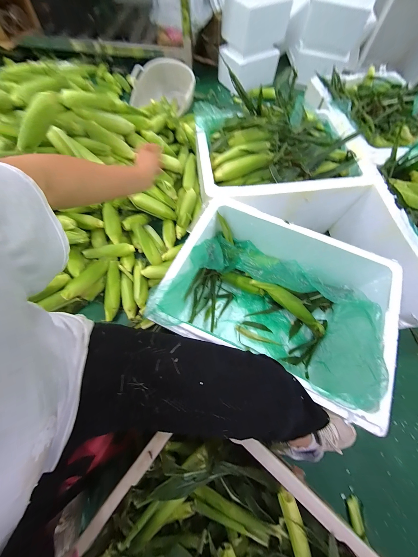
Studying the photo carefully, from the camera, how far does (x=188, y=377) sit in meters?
0.303

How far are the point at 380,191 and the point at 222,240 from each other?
0.569 m

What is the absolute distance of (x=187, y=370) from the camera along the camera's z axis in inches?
12.25

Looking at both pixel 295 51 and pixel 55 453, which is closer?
pixel 55 453

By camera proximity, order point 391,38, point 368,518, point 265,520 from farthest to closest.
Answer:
point 391,38 → point 368,518 → point 265,520

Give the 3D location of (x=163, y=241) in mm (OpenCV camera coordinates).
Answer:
(-219, -180, 897)

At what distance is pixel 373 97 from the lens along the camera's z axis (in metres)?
0.766

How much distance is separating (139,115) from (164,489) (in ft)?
4.351

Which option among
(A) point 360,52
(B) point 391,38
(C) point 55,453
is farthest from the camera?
(A) point 360,52

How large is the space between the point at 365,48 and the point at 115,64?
1925 mm

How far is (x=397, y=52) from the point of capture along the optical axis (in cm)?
131.6

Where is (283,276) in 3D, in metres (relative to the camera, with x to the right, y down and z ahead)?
(0.279, -0.009, 0.700)

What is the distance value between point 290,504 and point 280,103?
115.7cm

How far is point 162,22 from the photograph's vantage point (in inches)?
57.64

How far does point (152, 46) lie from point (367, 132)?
1611mm

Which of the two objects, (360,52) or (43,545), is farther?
(360,52)

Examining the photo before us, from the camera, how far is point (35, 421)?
170 mm

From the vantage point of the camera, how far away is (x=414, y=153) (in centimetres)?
65.8

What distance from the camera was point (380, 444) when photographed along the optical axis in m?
0.651

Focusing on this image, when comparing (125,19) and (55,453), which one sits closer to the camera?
(55,453)

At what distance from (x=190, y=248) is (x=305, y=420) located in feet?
1.633

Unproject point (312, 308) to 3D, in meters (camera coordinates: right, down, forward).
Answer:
(0.419, 0.122, 0.753)

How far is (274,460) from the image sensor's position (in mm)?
327
